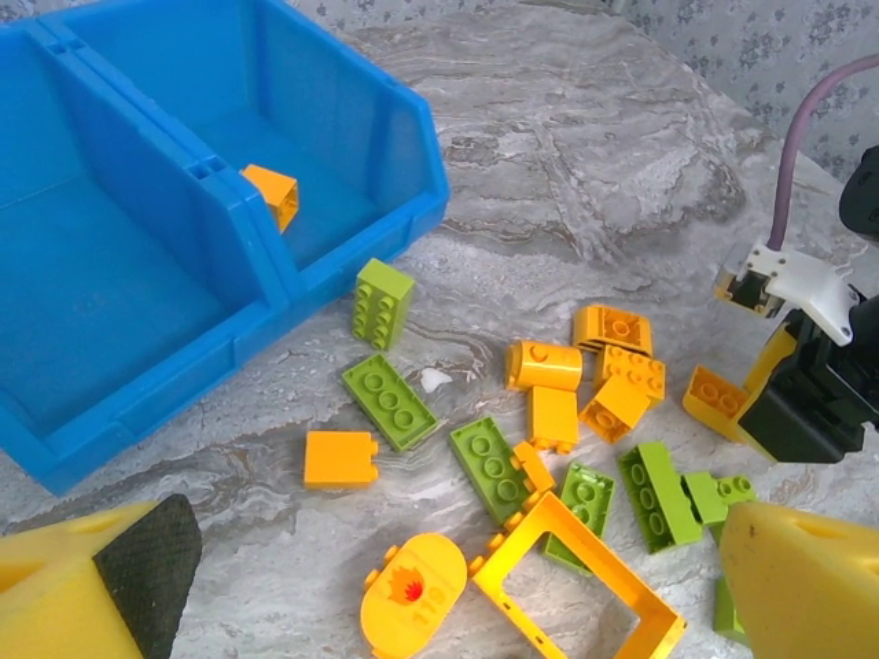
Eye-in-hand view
Q1. To crop this photo so the lime green lego at (382,294) stays in but the lime green brick at (664,511) is cut off, which side should I trim from, right or left?
(a) left
(b) right
A1. b

Q2. To widen the gap between the lime green brick at (664,511) and the lime green lego at (382,294) by moving only the lime green lego at (382,294), should it be shoved right or left in the image?
(a) left
(b) right
A2. a

Q3. If the camera swivels sideways, in which direction, right or left, is the blue tray at (151,273) lost before it is ever centred?
(a) left
(b) right
A3. b

